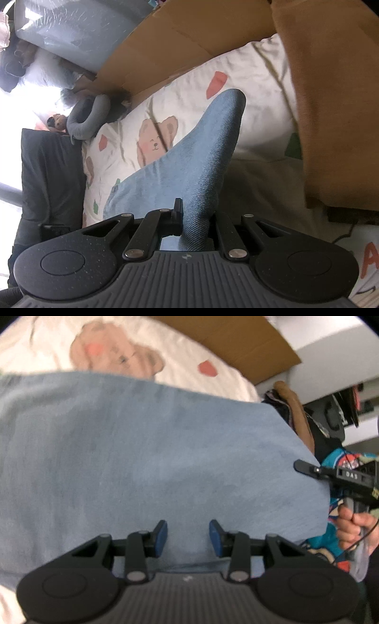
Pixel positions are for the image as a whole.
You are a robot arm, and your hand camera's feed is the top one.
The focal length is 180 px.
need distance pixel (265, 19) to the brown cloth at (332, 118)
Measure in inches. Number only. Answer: 11.7
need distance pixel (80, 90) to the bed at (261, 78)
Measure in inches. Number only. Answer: 34.8
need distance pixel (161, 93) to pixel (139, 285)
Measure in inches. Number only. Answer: 22.8
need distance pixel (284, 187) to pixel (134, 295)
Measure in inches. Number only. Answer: 8.9
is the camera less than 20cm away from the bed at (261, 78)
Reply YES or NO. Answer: NO
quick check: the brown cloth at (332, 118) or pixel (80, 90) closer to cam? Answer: brown cloth at (332, 118)
